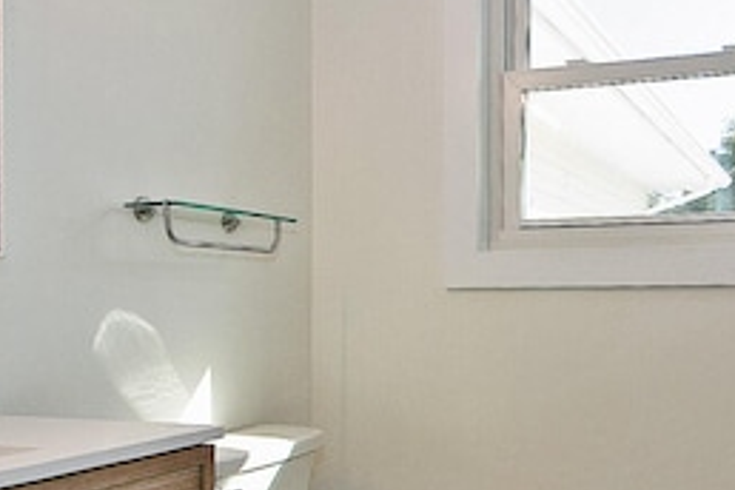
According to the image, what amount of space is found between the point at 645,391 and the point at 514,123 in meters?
0.79

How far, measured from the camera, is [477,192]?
237 centimetres

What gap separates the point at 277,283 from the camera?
2.46m

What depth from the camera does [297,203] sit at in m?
2.55

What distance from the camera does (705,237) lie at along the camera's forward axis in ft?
7.07

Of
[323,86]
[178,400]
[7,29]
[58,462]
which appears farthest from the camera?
[323,86]

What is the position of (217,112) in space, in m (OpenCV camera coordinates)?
(-0.34, -0.30, 2.28)

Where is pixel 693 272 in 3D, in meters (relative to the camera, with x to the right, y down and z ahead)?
(0.76, 0.06, 2.07)

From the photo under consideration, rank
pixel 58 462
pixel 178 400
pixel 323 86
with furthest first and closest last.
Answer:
pixel 323 86, pixel 178 400, pixel 58 462

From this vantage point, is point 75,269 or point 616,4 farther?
point 616,4

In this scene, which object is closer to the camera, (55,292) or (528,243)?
(55,292)

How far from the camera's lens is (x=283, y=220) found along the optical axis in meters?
2.37

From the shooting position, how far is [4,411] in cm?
172

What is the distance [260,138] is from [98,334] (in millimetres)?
719

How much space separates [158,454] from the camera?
1.34m

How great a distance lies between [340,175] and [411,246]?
29 centimetres

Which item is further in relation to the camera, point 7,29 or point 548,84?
point 548,84

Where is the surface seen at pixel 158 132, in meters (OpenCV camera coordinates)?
(-0.43, -0.23, 2.09)

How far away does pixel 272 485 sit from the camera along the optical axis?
6.83 ft

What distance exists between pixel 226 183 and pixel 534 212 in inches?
30.6

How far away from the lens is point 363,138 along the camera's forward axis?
8.39 ft

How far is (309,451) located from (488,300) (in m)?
0.59

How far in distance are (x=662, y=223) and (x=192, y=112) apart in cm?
114
